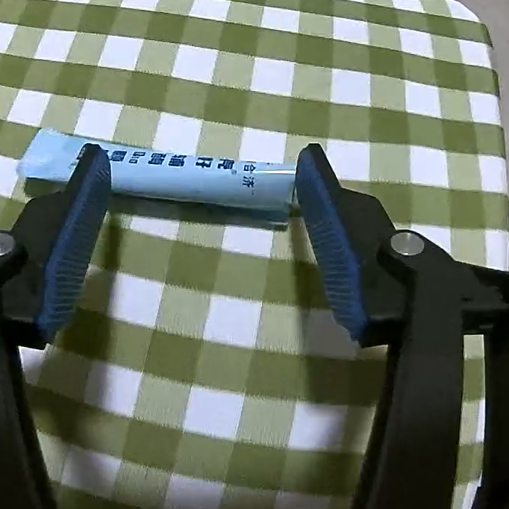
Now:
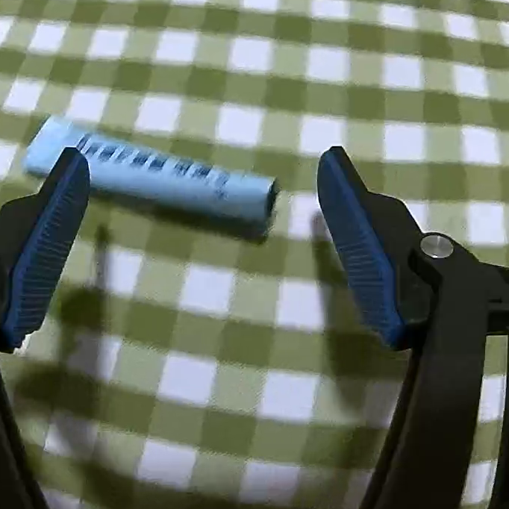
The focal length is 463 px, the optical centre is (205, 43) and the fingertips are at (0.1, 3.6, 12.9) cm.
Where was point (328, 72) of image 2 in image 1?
[276, 84]
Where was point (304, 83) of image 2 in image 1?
[250, 93]
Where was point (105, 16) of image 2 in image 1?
[53, 16]
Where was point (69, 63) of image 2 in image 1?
[16, 61]
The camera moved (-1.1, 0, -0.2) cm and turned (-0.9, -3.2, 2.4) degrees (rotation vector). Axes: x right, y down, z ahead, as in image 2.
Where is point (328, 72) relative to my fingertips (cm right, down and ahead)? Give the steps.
Same point in image 1: (276, 84)
Lens distortion: too large to triangulate
Estimated depth ≈ 16.4 cm
Right of the camera ≈ 4.5 cm
Down from the camera ≈ 1.1 cm
From the fingertips = (right, down, depth) - fingertips = (4.5, 1.1, 16.4) - (0.1, 3.6, 12.9) = (4.4, -2.5, 3.5) cm
Is that point where the fingertips would close? no
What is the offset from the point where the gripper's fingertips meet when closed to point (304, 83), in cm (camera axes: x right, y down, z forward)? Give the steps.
Same point in image 1: (250, 93)
Lens distortion: too large to triangulate
Estimated depth ≈ 16.3 cm
Right of the camera = (x - centre x) · depth / focal length = (304 - 205) · 16.3 / 463 = 3.5 cm
Down from the camera = (y - centre y) · depth / focal length = (83 - 43) · 16.3 / 463 = 1.4 cm
From the fingertips = (right, down, depth) - fingertips = (3.5, 1.4, 16.3) - (0.1, 3.6, 12.9) = (3.4, -2.2, 3.4) cm
Is that point where the fingertips would close? no
